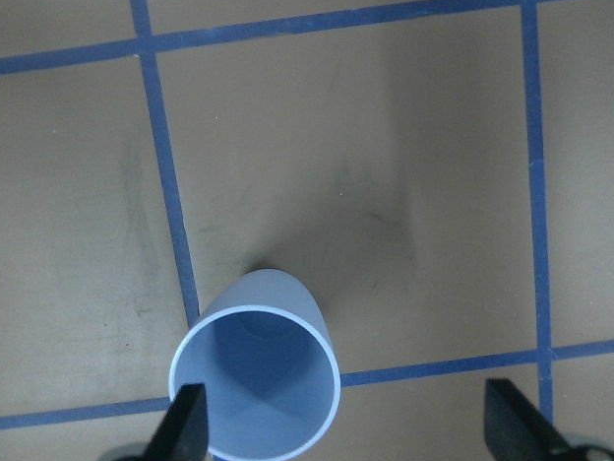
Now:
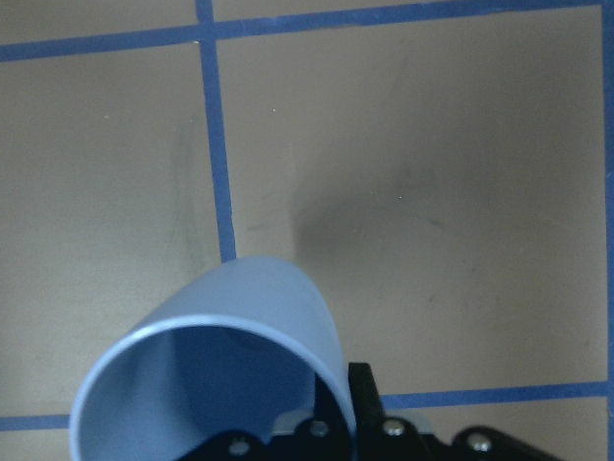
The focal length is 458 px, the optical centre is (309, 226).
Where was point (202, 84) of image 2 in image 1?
[143, 94]
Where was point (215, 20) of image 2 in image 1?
[153, 33]
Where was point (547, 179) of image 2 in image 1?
[475, 170]
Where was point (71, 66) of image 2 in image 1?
[13, 83]
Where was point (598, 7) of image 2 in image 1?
[518, 7]
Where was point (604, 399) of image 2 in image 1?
[535, 365]
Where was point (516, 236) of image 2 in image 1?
[449, 224]
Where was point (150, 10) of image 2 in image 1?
[86, 24]
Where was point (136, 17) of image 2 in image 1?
[73, 31]
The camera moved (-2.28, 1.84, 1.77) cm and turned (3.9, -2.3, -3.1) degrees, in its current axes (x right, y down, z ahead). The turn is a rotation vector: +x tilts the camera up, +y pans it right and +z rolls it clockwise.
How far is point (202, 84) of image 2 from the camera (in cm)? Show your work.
Same point in image 1: (143, 94)
Lens distortion: small
Without the rotation = (143, 94) rotated by (-3.9, 2.3, 3.1) degrees = (172, 121)
Disparity in y = 121 - 84 = 37 px
Pixels from centre = 121 - 226 = -105 px
Depth = (focal length · move down - pixels from centre · move ahead) / disparity = (458 · 1.84 - (-105) · 1.77) / 37 = (842.72 - (-185.85)) / 37 = 1028.57 / 37 = 27.8 cm
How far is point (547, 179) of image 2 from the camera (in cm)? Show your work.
Same point in image 1: (475, 170)
Lens distortion: small
Without the rotation = (475, 170) rotated by (-3.9, 2.3, 3.1) degrees = (497, 210)
Disparity in x = 497 - 547 = -50 px
Pixels from centre = 497 - 309 = 188 px
Depth = (focal length · move right - pixels from centre · move ahead) / disparity = (458 · (-2.28) - 188 · 1.77) / (-50) = (-1044.24 - 332.76) / (-50) = -1377 / (-50) = 27.5 cm
